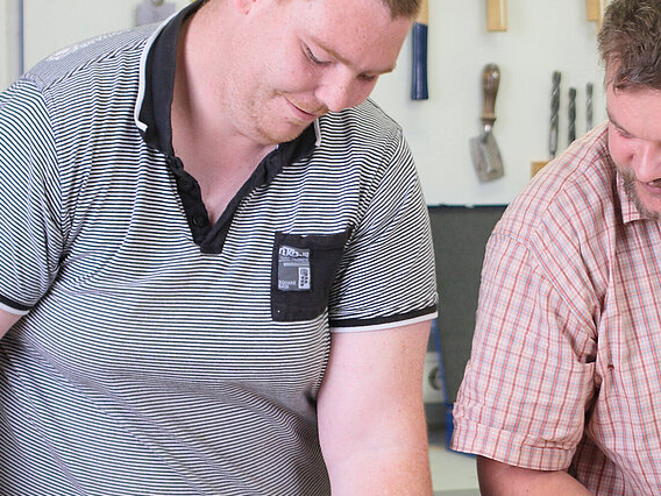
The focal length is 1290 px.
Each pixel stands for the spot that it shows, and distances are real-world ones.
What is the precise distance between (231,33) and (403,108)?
165cm

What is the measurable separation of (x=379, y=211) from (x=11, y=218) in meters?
0.34

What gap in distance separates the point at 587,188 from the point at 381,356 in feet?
1.05

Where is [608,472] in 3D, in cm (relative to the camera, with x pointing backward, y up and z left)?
(-148, -26, -32)

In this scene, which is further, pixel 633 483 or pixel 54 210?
pixel 633 483

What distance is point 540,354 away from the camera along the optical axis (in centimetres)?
136

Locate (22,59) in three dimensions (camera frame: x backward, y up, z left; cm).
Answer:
(-255, 36, 58)

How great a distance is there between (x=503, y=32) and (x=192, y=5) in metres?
1.62

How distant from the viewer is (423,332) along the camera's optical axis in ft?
4.28

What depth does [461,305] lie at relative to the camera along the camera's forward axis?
98.9 inches

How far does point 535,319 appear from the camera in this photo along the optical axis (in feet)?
4.46

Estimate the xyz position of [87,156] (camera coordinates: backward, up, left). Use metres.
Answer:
(-1.16, 0.08, 0.21)

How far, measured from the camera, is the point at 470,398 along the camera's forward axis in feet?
4.58

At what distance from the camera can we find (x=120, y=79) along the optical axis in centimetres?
119

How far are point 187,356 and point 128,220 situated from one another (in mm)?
139

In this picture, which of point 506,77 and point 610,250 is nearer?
point 610,250

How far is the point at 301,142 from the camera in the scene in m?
1.22

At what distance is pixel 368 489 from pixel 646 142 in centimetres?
46

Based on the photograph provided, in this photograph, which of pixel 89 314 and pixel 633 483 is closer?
pixel 89 314

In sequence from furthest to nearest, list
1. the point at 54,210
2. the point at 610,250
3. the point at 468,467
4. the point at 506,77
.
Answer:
the point at 506,77 > the point at 468,467 > the point at 610,250 > the point at 54,210

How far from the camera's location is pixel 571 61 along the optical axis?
2.80 m

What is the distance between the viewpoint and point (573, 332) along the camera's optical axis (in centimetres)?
137

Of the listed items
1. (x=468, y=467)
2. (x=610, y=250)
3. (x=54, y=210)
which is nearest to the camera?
(x=54, y=210)
